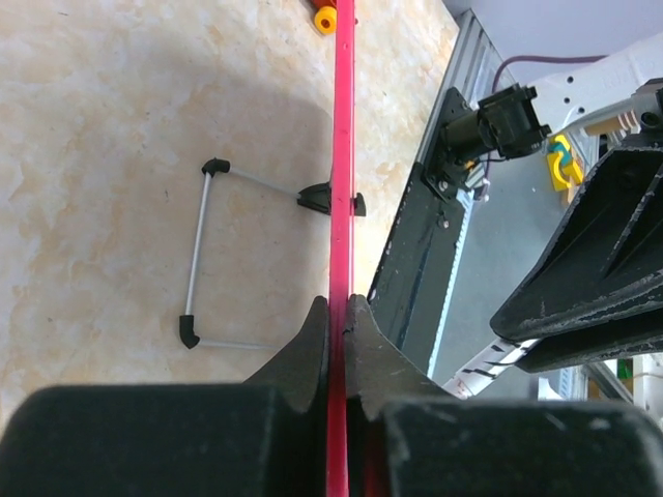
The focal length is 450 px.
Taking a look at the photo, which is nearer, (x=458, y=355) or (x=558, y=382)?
(x=458, y=355)

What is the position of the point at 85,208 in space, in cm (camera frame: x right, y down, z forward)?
(-17.0, -2.8, 31.0)

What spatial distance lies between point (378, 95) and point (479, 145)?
0.153 meters

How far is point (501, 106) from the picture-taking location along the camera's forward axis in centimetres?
54.4

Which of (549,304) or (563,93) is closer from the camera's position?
(549,304)

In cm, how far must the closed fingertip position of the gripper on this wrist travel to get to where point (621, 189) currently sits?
11.0

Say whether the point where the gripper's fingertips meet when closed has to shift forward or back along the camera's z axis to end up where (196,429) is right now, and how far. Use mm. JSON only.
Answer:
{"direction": "back", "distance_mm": 117}

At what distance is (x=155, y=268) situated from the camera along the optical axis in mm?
336

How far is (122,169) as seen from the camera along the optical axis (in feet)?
1.089

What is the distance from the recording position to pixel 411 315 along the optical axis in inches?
20.66

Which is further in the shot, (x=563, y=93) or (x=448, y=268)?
(x=448, y=268)

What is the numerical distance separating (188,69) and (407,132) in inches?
12.12

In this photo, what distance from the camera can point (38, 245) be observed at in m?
0.288

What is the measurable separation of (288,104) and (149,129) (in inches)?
6.05

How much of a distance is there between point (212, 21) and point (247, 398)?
44.8 centimetres

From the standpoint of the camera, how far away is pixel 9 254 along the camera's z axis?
27.7cm

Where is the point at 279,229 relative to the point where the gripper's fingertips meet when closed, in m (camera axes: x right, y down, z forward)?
(-0.052, -0.037, 0.271)

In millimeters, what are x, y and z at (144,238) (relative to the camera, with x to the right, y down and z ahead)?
(-139, -7, 334)

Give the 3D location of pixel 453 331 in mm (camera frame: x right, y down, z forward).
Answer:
(158, 108, 576)

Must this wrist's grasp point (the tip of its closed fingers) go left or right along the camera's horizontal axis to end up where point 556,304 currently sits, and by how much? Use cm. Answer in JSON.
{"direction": "right", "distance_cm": 7.0}

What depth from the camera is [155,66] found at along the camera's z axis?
36.5 cm

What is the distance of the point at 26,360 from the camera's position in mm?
273

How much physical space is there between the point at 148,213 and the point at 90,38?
13.6 centimetres

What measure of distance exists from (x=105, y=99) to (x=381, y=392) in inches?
13.41

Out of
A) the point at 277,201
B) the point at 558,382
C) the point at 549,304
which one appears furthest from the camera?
the point at 558,382

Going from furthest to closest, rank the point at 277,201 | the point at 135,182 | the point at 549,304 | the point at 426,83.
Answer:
the point at 426,83, the point at 277,201, the point at 135,182, the point at 549,304

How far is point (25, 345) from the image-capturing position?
0.898 feet
